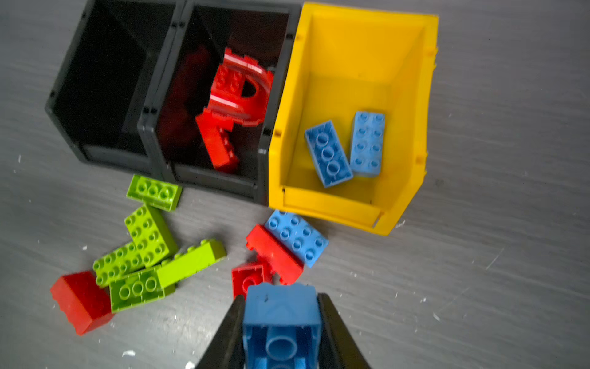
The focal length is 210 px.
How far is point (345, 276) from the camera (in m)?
0.224
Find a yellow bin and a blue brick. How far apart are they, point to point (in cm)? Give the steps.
Yellow bin: pixel (361, 64), depth ≈ 23.1 cm
Blue brick: pixel (330, 162), depth ≈ 22.2 cm
Gap across the image ≈ 10.9 cm
Depth gap = 23.1 - 22.2 = 0.9 cm
Distance = √(gap across the image² + depth gap²) = √(10.9² + 0.9²) = 10.9 cm
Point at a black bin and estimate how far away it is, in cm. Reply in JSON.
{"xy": [255, 28], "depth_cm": 22.1}
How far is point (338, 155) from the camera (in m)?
0.224
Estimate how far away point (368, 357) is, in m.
0.208
